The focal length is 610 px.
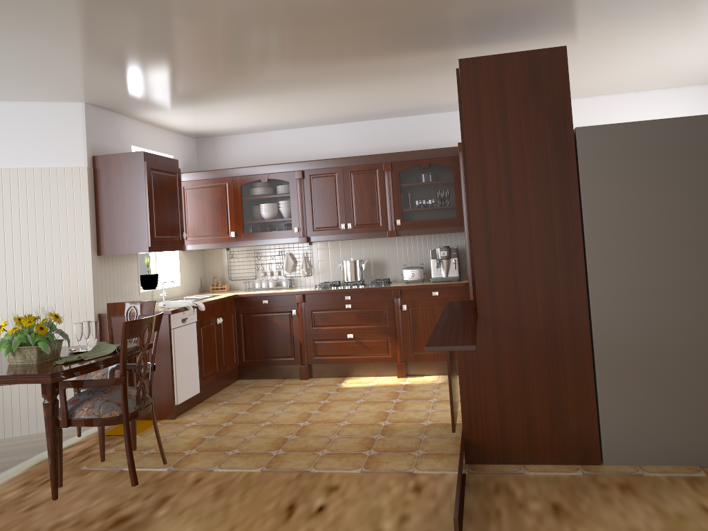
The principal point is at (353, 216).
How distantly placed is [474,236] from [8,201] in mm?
3406

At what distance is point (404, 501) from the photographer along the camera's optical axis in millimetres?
2882

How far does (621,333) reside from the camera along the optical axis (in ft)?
10.3

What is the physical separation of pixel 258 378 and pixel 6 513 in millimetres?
2824

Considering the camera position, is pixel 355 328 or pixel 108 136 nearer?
pixel 108 136

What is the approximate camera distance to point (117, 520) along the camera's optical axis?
9.46 ft

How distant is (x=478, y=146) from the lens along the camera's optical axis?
3.31 metres

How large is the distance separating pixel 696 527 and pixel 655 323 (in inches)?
38.4

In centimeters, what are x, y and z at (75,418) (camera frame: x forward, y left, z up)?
(280, 127, -93)

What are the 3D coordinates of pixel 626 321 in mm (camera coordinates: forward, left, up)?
(3133, -1395, -536)

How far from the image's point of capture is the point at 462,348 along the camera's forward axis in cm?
237

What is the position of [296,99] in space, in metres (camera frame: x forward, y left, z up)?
(5.09, 0.48, 0.97)

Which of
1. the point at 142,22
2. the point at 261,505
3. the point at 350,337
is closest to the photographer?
the point at 261,505

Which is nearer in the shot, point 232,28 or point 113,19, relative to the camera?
point 113,19

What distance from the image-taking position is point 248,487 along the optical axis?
3176 mm

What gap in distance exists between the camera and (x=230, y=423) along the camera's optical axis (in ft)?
14.3

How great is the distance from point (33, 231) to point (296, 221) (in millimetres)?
2235

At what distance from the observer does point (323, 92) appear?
4.90m

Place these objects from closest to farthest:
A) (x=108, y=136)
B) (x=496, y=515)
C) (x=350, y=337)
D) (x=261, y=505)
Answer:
(x=496, y=515)
(x=261, y=505)
(x=108, y=136)
(x=350, y=337)

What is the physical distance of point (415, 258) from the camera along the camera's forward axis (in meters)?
6.04

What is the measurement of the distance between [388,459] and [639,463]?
4.27ft

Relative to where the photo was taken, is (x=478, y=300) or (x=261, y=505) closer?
(x=261, y=505)

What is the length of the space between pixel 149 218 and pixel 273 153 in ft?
6.48
